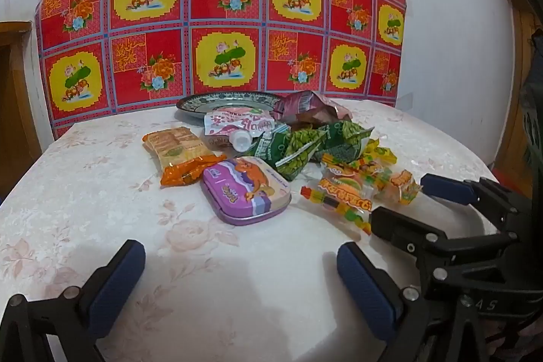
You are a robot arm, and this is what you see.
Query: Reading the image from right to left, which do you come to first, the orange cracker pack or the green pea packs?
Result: The green pea packs.
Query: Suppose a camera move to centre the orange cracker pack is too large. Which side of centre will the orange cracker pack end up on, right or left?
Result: Right.
